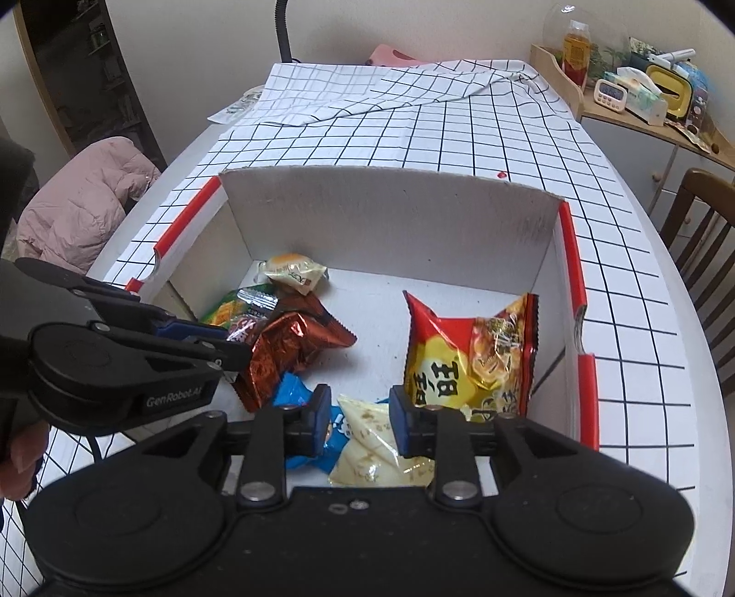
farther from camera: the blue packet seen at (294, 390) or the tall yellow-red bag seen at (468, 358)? the blue packet
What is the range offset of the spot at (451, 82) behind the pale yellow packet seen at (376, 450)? 41.8 centimeters
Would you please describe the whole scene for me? An open box with a white interior and red edges sits on a table covered with a white cloth with a dark grid pattern, and several wrapped snack packets lie inside it. Black gripper equipment is in the foreground, with another black device held by a hand on the left. In the background there are a pink puffy garment, a wooden chair and a cabinet topped with assorted household items.
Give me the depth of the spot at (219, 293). 29.2 centimeters
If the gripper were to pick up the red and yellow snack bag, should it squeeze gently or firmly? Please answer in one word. Gently
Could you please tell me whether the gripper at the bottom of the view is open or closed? It is open.
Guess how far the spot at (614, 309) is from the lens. 26.1 centimeters
